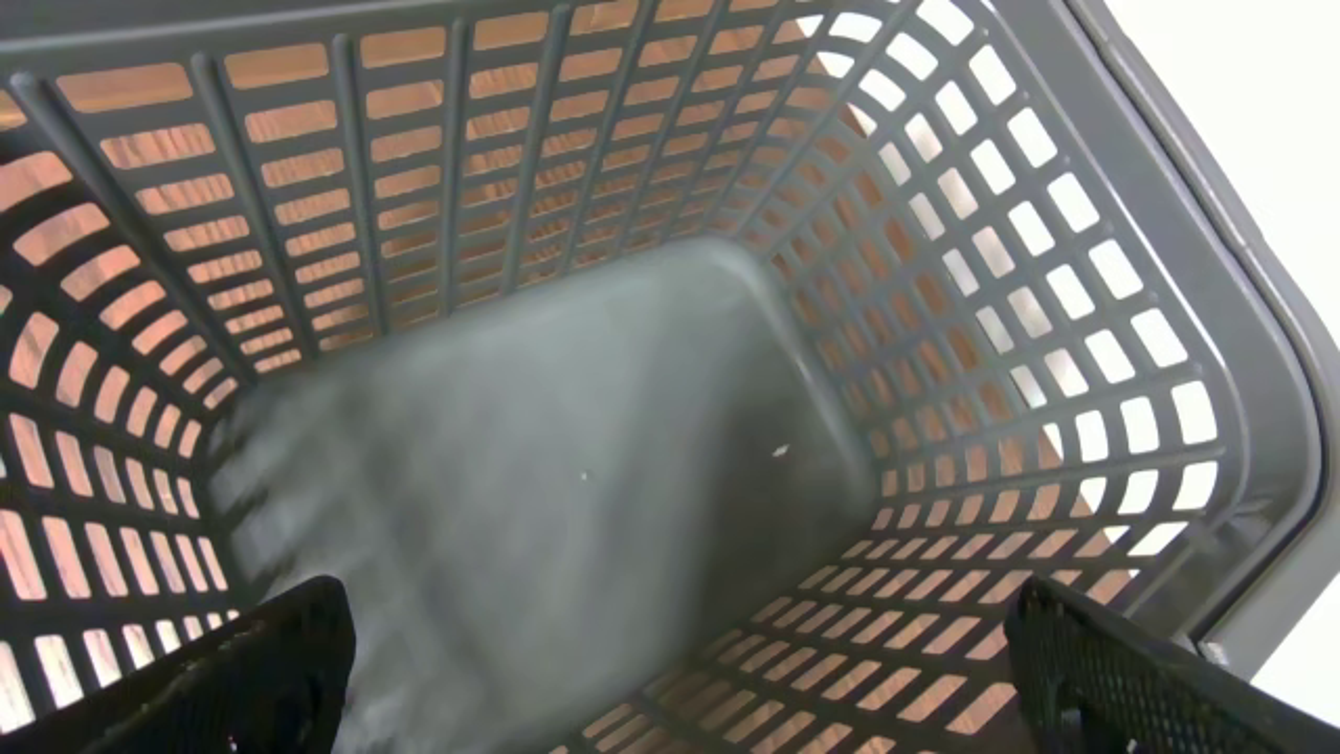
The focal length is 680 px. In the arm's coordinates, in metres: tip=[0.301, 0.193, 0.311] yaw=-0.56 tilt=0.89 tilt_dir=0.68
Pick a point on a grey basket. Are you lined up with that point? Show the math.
Grey basket: at (1006, 315)
Spot straight below the gripper: (459, 631)
Gap right in the picture ≈ 0.242 m
Gap up in the picture ≈ 0.158 m
Picture right, in the arm's axes = (cos(yaw), sin(yaw)) = (cos(-0.56), sin(-0.56)) = (0.847, -0.531)
Picture up, in the arm's axes = (-sin(yaw), cos(yaw)) = (0.531, 0.847)
Move = gap right · picture right + gap up · picture up = 0.242 · (0.847, -0.531) + 0.158 · (0.531, 0.847) = (0.289, 0.005) m
New position = tip + move = (0.301, 0.193) + (0.289, 0.005) = (0.590, 0.198) m
Length of the move = √(0.289² + 0.005²) = 0.289 m
Lined up (within 0.02 m)? 0.289 ≥ 0.02, so no
